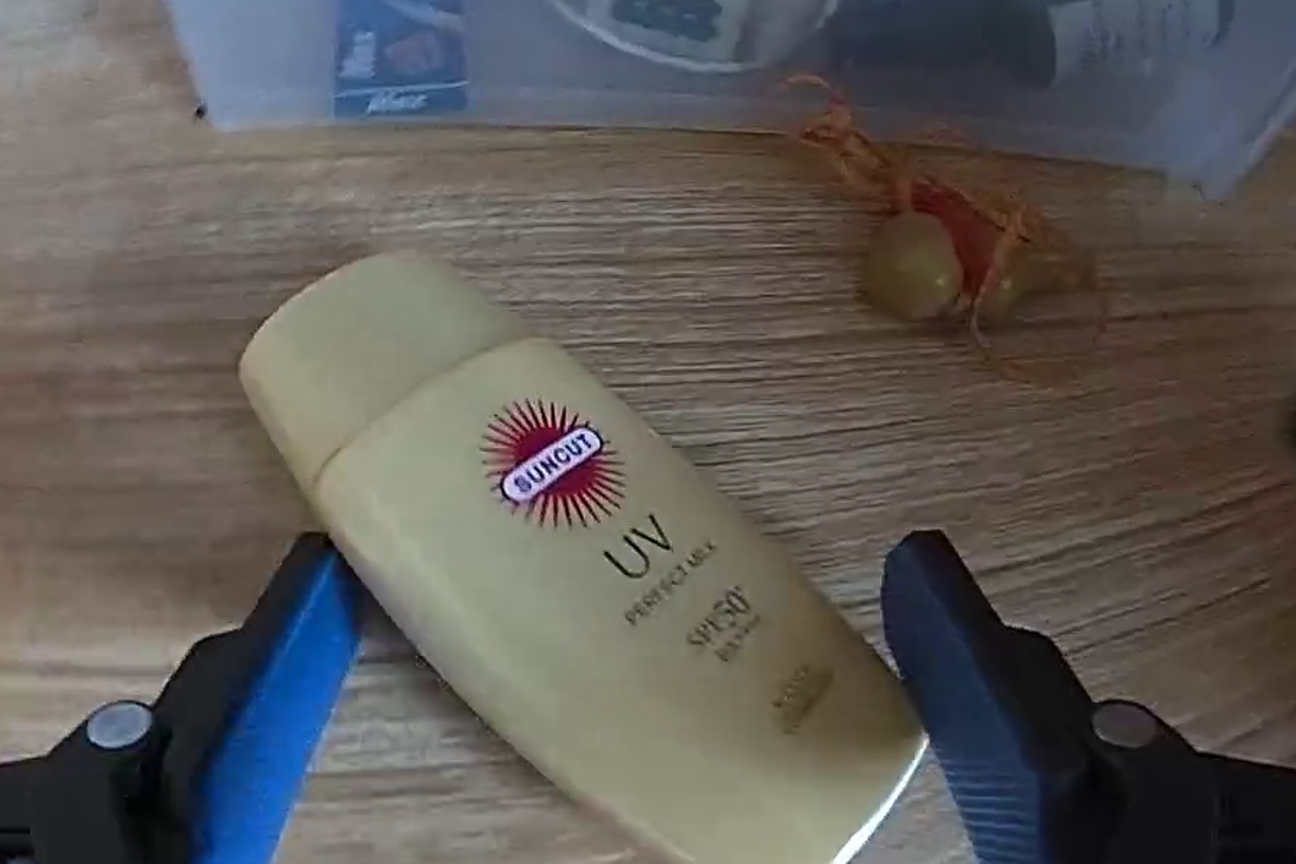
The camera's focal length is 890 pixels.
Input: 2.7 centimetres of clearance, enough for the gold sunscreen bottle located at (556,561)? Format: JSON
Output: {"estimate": false}
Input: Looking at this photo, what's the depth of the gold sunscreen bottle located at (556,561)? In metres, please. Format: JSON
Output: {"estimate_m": 0.100}
